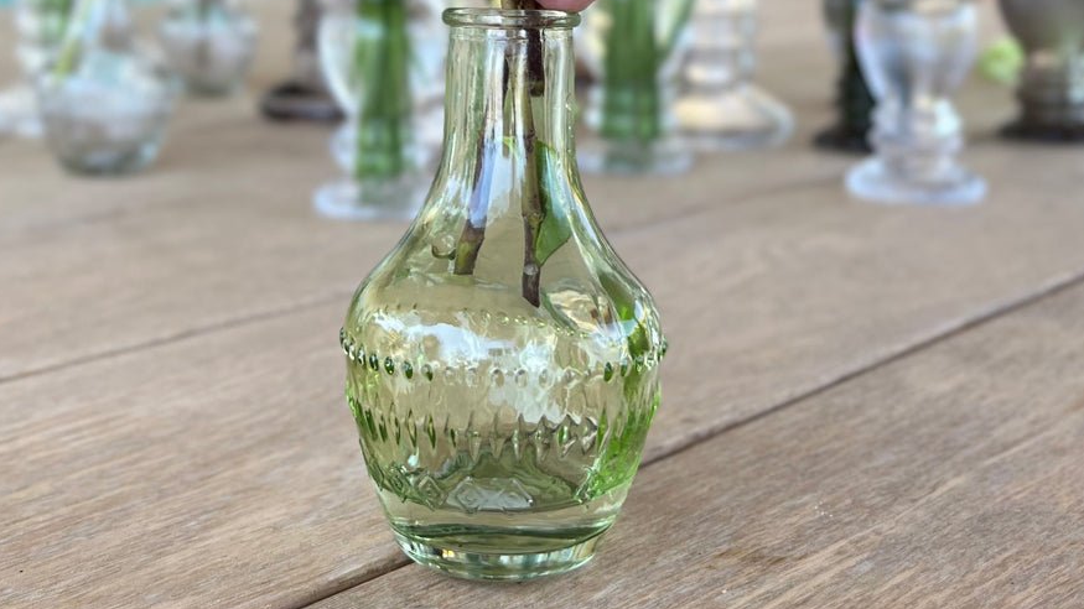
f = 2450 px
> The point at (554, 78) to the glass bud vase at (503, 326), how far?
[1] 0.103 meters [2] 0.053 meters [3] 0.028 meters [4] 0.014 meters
2
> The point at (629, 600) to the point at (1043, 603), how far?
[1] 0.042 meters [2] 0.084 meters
2
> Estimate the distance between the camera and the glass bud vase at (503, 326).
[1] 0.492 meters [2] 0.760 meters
1
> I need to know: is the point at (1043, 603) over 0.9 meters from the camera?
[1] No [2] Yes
1
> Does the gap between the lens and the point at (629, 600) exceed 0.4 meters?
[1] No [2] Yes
2
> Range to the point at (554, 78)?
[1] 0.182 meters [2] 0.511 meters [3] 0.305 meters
2
